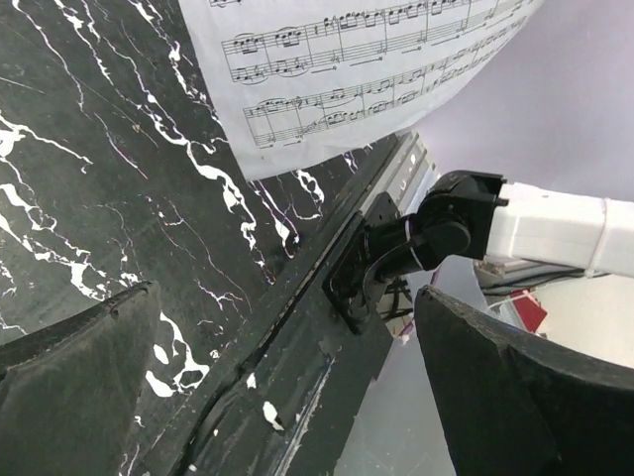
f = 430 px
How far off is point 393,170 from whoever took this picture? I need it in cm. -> 61.5 centimeters.
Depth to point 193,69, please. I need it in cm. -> 36.4 centimeters.
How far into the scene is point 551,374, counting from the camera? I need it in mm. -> 75 millimeters.
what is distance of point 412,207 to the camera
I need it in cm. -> 62.6 centimeters.
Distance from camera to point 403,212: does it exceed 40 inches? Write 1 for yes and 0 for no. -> 0
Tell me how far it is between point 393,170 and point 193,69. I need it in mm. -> 334 millimeters.
